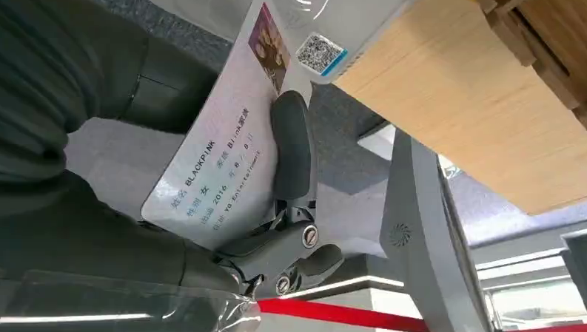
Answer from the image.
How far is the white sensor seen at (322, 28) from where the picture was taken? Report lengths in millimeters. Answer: Approximately 169 mm.
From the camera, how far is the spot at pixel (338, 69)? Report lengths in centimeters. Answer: Approximately 19.3 cm.
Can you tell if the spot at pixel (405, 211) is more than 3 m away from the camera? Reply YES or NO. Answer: NO.
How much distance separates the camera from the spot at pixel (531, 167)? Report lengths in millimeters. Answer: Approximately 352 mm.
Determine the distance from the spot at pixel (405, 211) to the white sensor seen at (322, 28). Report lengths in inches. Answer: Approximately 44.9 in.
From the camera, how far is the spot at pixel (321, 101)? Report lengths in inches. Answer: Approximately 50.5 in.
